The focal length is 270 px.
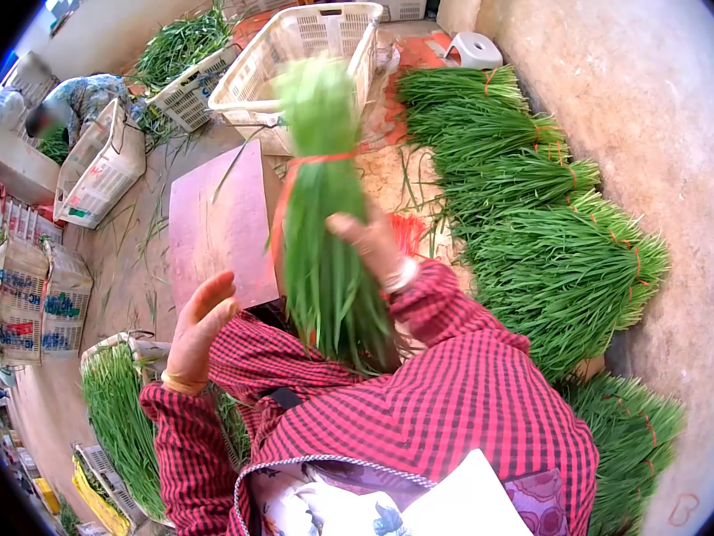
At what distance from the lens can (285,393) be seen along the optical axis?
1.318ft

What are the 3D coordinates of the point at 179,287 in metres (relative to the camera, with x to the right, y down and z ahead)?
(-0.479, 0.053, 0.623)

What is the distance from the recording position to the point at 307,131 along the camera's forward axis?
11.86 inches

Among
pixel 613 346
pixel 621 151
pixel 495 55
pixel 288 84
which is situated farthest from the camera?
pixel 495 55

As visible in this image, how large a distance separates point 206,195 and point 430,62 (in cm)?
112.7

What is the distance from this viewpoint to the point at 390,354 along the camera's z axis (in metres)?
0.387

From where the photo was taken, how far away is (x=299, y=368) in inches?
17.47

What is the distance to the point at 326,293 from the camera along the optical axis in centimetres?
35.8

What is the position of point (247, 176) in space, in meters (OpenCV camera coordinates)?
(-0.289, -0.237, 0.647)

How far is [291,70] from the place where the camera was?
0.284m

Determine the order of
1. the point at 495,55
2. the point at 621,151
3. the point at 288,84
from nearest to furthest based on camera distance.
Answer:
the point at 288,84 < the point at 621,151 < the point at 495,55

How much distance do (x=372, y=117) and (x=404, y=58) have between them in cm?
43.3

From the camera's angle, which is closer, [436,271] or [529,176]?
[436,271]

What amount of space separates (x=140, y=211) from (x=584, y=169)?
6.137ft

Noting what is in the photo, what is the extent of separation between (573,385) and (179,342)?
1.105 metres

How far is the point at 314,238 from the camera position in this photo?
1.089ft

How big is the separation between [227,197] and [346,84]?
485 millimetres

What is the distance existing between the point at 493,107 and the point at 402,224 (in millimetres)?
533

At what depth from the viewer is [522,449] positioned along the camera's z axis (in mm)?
128

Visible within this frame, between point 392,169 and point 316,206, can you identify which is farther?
point 392,169

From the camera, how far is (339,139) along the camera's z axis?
0.311 meters

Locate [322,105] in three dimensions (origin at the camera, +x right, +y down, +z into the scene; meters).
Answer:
(-0.045, -0.197, 0.290)

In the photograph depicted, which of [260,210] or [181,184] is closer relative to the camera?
[260,210]
